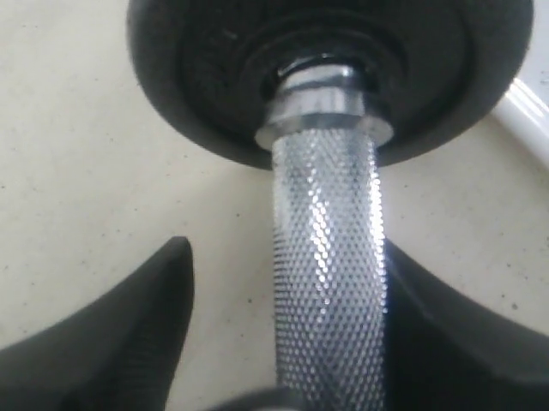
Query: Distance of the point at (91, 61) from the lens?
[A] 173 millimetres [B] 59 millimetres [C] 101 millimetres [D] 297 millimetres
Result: A
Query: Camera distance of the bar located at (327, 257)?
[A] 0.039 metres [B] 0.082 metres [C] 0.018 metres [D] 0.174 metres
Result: B
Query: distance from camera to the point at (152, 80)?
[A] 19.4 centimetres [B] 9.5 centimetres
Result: B
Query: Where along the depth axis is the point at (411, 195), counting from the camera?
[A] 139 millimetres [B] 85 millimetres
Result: A
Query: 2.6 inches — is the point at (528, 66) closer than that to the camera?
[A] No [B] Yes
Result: A
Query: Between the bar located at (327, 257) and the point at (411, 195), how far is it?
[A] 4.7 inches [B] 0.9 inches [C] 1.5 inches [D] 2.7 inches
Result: D
